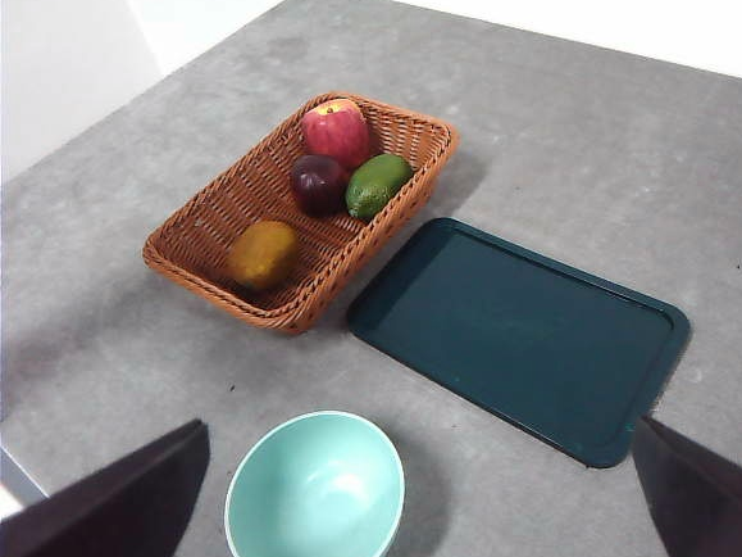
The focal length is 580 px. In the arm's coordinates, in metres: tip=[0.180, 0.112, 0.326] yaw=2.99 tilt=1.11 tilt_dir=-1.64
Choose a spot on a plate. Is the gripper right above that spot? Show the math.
Plate: pixel (520, 333)
Spot straight below the gripper: below the picture
Error right in the picture ≈ 0.042 m
Error up in the picture ≈ 0.249 m
Picture right, in the arm's axes = (cos(yaw), sin(yaw)) = (cos(2.99), sin(2.99)) = (-0.989, 0.151)
Picture up, in the arm's axes = (-sin(yaw), cos(yaw)) = (-0.151, -0.989)
Move = error right × picture right + error up × picture up = 0.042 × (-0.989, 0.151) + 0.249 × (-0.151, -0.989) = (-0.079, -0.240) m
Target = tip + move = (0.180, 0.112) + (-0.079, -0.240) = (0.101, -0.128) m
Distance to move = √((-0.079)² + (-0.240)²) = 0.253 m
Lined up (within 0.02 m)? 0.253 ≥ 0.02, so no
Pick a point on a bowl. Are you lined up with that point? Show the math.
Bowl: pixel (315, 501)
Spot straight below the gripper: below the picture
Error right in the picture ≈ -0.124 m
Error up in the picture ≈ 0.113 m
Picture right, in the arm's axes = (cos(yaw), sin(yaw)) = (cos(2.99), sin(2.99)) = (-0.989, 0.151)
Picture up, in the arm's axes = (-sin(yaw), cos(yaw)) = (-0.151, -0.989)
Move = error right × picture right + error up × picture up = -0.124 × (-0.989, 0.151) + 0.113 × (-0.151, -0.989) = (0.106, -0.130) m
Target = tip + move = (0.180, 0.112) + (0.106, -0.130) = (0.286, -0.018) m
Distance to move = √(0.106² + (-0.130)²) = 0.168 m
Lined up (within 0.02 m)? 0.168 ≥ 0.02, so no
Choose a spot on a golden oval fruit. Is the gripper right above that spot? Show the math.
Golden oval fruit: pixel (263, 254)
Spot straight below the gripper: below the picture
Error right in the picture ≈ -0.183 m
Error up in the picture ≈ 0.321 m
Picture right, in the arm's axes = (cos(yaw), sin(yaw)) = (cos(2.99), sin(2.99)) = (-0.989, 0.151)
Picture up, in the arm's axes = (-sin(yaw), cos(yaw)) = (-0.151, -0.989)
Move = error right × picture right + error up × picture up = -0.183 × (-0.989, 0.151) + 0.321 × (-0.151, -0.989) = (0.133, -0.345) m
Target = tip + move = (0.180, 0.112) + (0.133, -0.345) = (0.313, -0.233) m
Distance to move = √(0.133² + (-0.345)²) = 0.370 m
Lined up (within 0.02 m)? 0.370 ≥ 0.02, so no
